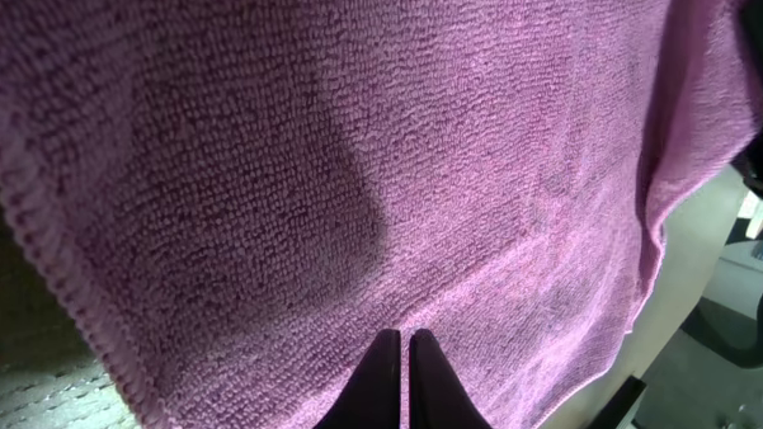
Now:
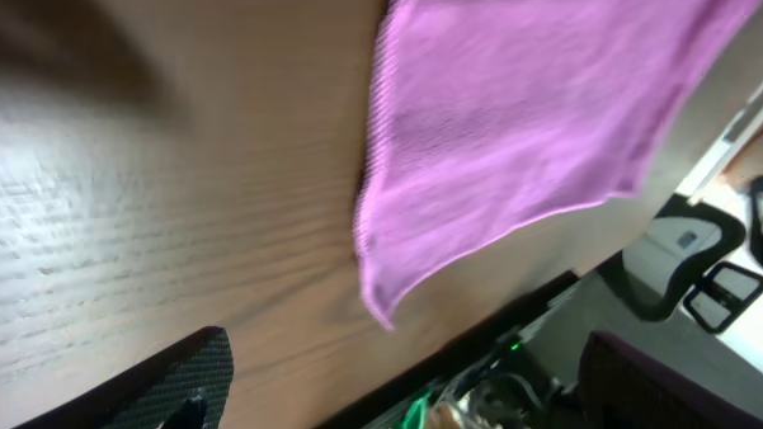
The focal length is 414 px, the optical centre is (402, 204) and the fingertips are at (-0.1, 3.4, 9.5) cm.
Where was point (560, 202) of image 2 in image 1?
[573, 380]
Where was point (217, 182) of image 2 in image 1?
out of view
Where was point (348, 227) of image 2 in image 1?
out of view
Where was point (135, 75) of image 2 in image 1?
out of view
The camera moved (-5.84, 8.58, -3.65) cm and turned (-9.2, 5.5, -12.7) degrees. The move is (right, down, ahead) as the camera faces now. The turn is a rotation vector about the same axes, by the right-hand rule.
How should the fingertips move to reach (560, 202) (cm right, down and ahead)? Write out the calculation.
In image 1: (573, 380)
Lens distortion: small
Corrected for the turn = (573, 380) rotated by (9.2, -5.5, 12.7) degrees = (488, 328)
Disparity in y = 328 − 202 = 126 px
Pixels from centre = 328 − 204 = 124 px
Depth = (focal length × move down − pixels from centre × move ahead) / disparity = (414 × 8.58 − 124 × (-3.65)) / 126 = (3552.12 − (-452.6)) / 126 = 4004.72 / 126 = 31.8 cm
Right of the camera = (x − centre x) × depth / focal length = (560 − 402) × 31.8 / 414 = 12.1 cm
Down from the camera = (y − centre y) × depth / focal length = (202 − 204) × 31.8 / 414 = -0.2 cm
Offset = (right, down, depth) − fingertips = (12.1, -0.2, 31.8) − (-0.1, 3.4, 9.5) = (12.2, -3.6, 22.3) cm
Between the fingers? no
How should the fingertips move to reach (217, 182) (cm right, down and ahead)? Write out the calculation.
In image 1: out of view, so can't triangulate
Depth by eye ≈ 12.8 cm
Right of the camera = (x − centre x) × depth / focal length = (217 − 402) × 12.8 / 414 = -5.7 cm
Down from the camera = (y − centre y) × depth / focal length = (182 − 204) × 12.8 / 414 = -0.7 cm
Offset = (right, down, depth) − fingertips = (-5.7, -0.7, 12.8) − (-0.1, 3.4, 9.5) = (-5.6, -4.1, 3.3) cm
Between the fingers? no
